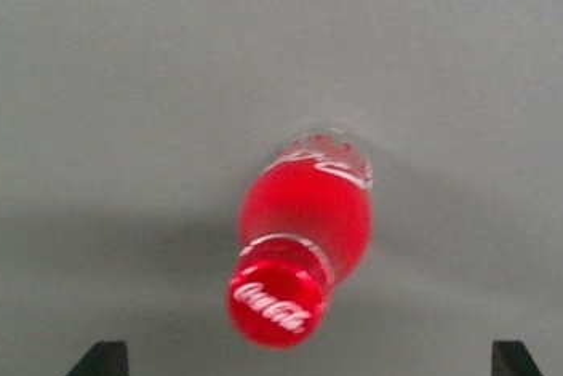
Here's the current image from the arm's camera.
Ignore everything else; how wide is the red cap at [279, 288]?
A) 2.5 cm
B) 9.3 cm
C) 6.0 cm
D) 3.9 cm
A

